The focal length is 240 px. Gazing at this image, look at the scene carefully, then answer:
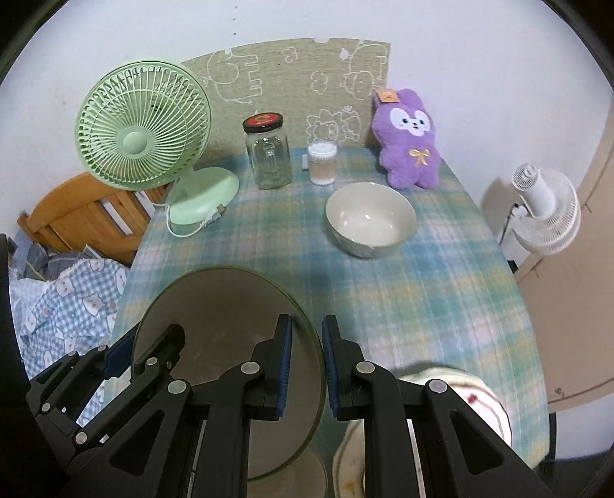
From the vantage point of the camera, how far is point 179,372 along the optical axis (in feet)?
0.45

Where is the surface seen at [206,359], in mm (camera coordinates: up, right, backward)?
(-67, -68, -144)

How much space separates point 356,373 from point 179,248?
1.315 feet

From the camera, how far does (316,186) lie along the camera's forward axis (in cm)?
44.9

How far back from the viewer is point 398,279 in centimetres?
32.3

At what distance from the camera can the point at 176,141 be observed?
257mm

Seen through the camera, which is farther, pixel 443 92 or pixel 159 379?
pixel 443 92

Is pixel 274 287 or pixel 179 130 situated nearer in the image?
pixel 274 287

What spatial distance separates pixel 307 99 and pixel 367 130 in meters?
0.16

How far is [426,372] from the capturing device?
0.21 meters

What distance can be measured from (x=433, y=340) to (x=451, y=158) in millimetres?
532

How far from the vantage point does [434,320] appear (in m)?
0.28

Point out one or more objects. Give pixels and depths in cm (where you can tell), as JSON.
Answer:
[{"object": "green fan", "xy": [142, 130], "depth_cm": 21.4}, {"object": "plain cream bowl", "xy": [370, 218], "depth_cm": 35.3}, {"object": "plush rabbit", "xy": [409, 142], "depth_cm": 37.7}, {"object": "cream plate", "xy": [480, 395], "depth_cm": 17.3}, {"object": "glass jar", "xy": [269, 153]}, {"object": "plaid tablecloth", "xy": [441, 291], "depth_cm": 30.6}]

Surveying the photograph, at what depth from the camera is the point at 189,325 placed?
0.14 metres

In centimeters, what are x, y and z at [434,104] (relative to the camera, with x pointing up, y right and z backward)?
(37.4, 30.6, -40.1)

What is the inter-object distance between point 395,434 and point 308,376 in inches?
2.41

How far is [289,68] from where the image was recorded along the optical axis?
0.35 m

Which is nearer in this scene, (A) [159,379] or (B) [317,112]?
(A) [159,379]
